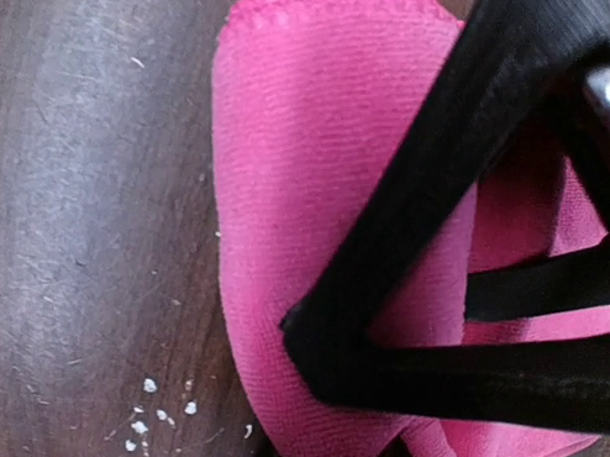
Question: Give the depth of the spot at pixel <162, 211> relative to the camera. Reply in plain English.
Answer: It's about 10.0 cm away.

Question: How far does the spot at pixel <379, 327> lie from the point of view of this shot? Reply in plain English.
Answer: The depth is 6.3 cm.

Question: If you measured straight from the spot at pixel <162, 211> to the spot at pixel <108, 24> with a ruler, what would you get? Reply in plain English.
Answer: About 5.0 cm.

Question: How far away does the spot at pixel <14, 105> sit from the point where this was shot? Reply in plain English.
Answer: It's about 8.7 cm away.

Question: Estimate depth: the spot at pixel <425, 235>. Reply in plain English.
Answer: Looks like 5.1 cm.

